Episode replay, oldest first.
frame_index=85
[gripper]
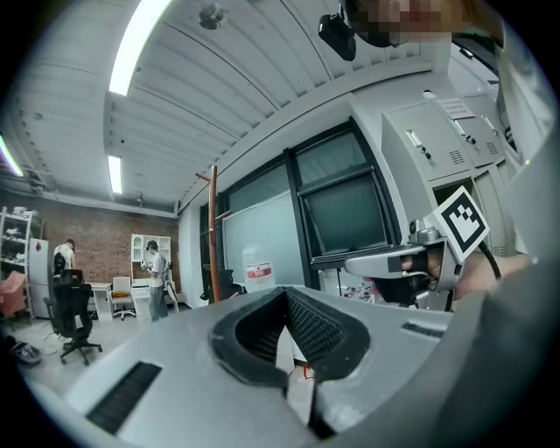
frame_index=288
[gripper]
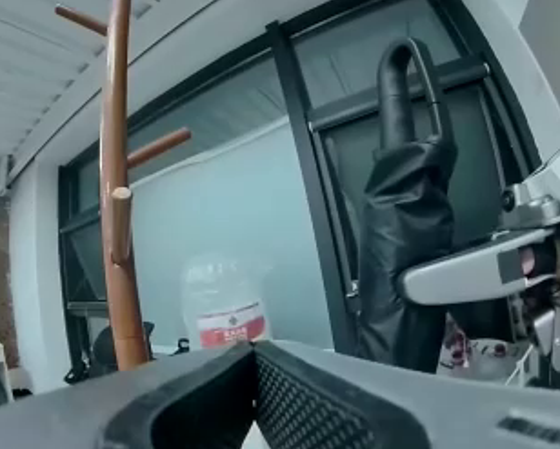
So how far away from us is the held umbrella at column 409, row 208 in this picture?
0.18 meters.
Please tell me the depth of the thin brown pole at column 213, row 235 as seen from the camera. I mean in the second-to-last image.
0.52 meters.
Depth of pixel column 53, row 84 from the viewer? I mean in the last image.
1.65 meters.
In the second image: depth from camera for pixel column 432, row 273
0.16 meters.
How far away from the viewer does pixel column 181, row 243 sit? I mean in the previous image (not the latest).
3.21 meters.
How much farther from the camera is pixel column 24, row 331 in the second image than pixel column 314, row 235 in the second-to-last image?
0.69 meters.
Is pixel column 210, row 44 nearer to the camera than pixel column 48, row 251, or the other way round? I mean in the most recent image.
Pixel column 210, row 44.
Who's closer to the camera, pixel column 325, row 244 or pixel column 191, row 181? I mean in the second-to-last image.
Pixel column 325, row 244.
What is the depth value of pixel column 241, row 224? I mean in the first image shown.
2.24 meters.
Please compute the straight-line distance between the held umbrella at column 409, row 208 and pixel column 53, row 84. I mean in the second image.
2.69 meters.
